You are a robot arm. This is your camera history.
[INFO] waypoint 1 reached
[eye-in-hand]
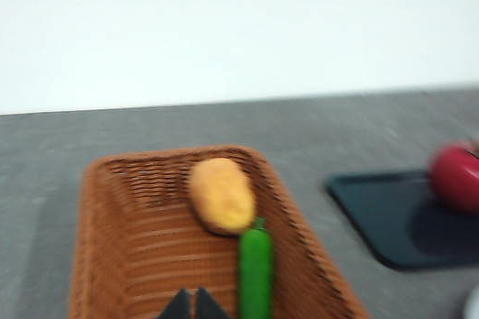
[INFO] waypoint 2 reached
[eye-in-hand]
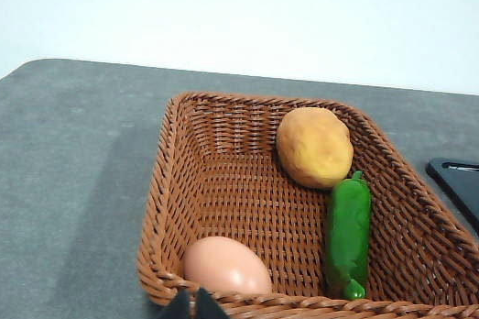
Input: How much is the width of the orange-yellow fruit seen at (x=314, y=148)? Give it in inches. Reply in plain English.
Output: 2.6 inches wide.
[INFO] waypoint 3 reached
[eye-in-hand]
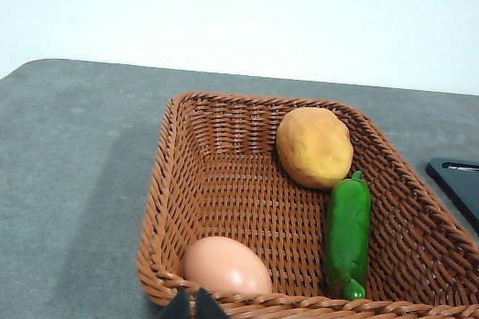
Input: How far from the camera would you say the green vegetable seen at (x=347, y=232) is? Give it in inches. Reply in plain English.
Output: It's 11.4 inches away.
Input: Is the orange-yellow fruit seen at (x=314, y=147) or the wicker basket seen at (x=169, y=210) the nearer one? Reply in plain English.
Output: The wicker basket is closest.
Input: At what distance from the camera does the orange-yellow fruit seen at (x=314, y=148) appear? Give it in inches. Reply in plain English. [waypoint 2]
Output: 13.9 inches, roughly.
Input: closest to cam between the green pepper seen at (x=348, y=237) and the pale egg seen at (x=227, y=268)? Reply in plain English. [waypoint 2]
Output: the pale egg
